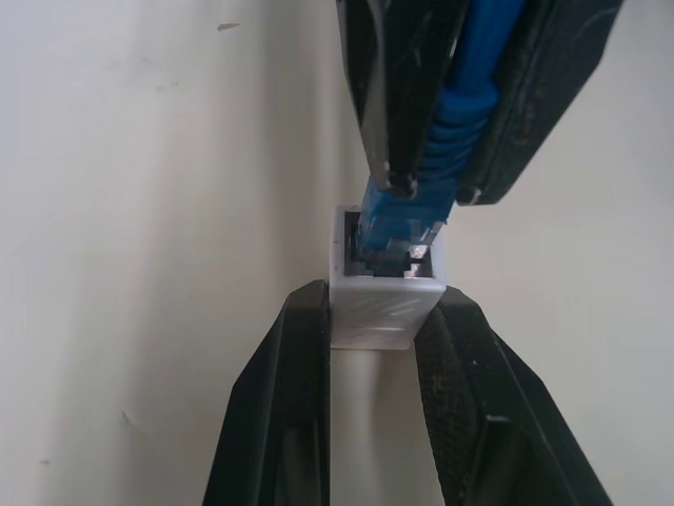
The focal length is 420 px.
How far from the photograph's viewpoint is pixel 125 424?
0.332 ft

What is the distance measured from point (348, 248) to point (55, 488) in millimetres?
90

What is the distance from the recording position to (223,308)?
0.111 metres

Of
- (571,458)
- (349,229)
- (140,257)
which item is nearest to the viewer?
(571,458)

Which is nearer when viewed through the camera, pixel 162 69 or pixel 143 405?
pixel 143 405

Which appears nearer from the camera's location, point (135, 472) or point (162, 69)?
point (135, 472)

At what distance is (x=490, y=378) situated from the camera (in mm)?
63

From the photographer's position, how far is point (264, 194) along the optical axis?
0.411ft

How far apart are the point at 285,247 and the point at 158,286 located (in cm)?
3.6

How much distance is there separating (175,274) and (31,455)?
0.176 ft

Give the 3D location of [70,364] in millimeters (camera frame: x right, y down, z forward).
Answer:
(-68, 28, 106)

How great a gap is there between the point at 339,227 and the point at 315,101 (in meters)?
0.077

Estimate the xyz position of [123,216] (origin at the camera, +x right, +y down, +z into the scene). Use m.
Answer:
(-0.062, -0.011, 0.120)

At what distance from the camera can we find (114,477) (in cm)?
9.7

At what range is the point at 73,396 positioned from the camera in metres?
0.103

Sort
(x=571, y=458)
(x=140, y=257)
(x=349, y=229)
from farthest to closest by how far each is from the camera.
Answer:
(x=140, y=257)
(x=349, y=229)
(x=571, y=458)

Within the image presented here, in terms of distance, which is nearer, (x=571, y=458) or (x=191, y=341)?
(x=571, y=458)

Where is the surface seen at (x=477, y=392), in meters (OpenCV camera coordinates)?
(0.021, 0.020, 0.061)

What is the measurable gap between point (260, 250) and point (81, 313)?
0.050 metres

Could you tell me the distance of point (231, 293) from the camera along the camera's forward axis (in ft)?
0.369

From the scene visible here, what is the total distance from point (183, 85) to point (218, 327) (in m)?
0.086

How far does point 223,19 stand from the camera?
153mm

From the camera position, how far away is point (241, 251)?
117 mm
